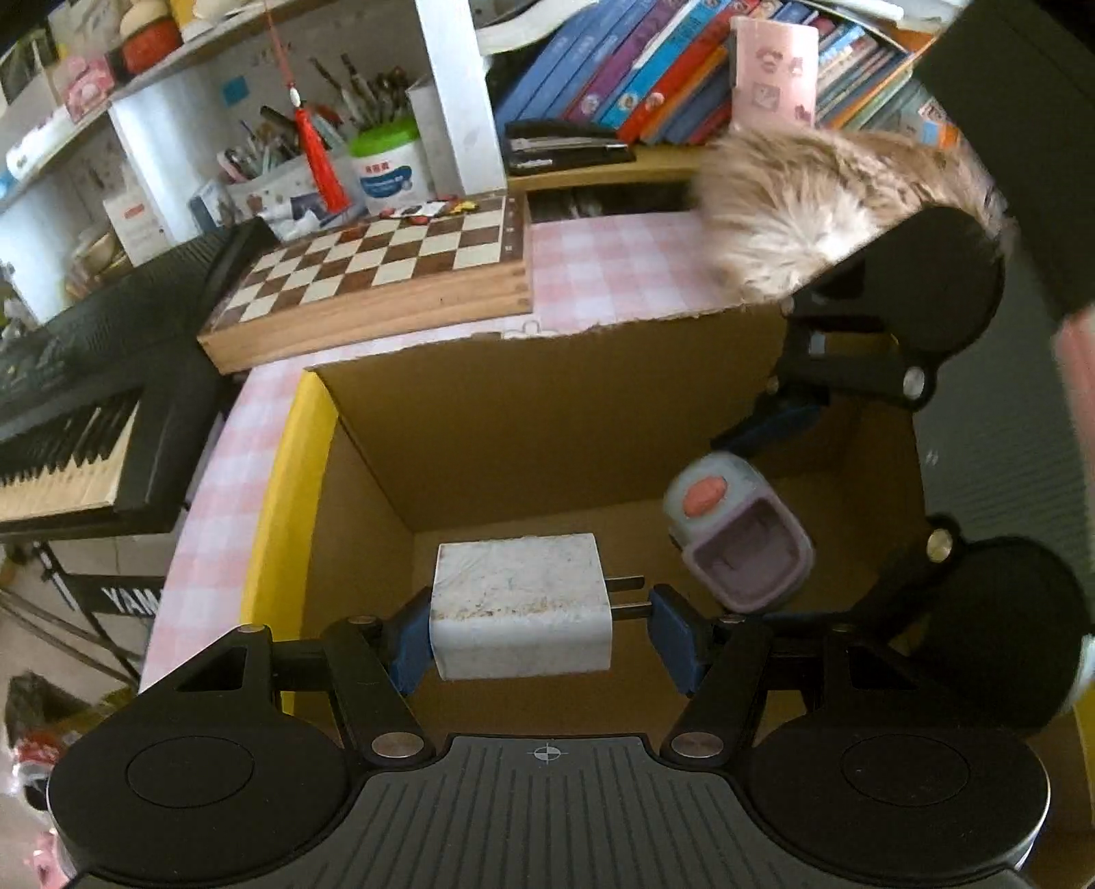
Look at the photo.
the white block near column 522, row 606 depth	0.13 m.
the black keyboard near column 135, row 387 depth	0.35 m.
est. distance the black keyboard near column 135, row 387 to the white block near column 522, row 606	0.45 m.
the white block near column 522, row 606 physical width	0.05 m.
